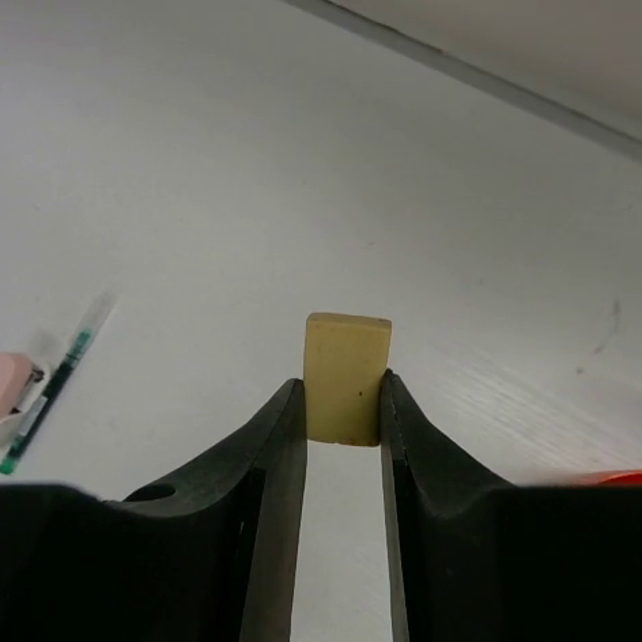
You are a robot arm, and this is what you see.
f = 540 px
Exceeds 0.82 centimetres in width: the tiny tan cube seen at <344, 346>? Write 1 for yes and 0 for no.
1
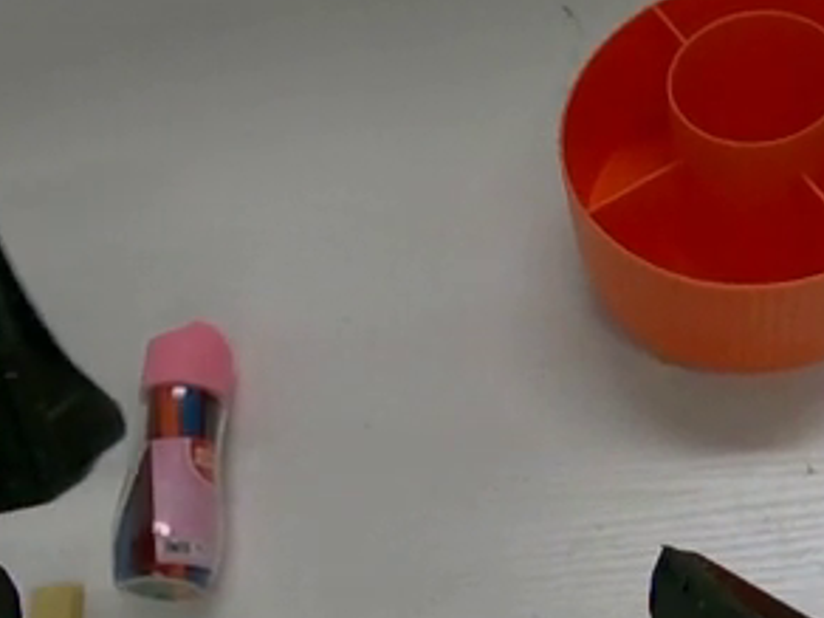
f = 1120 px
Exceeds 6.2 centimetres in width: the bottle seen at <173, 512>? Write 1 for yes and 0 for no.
0
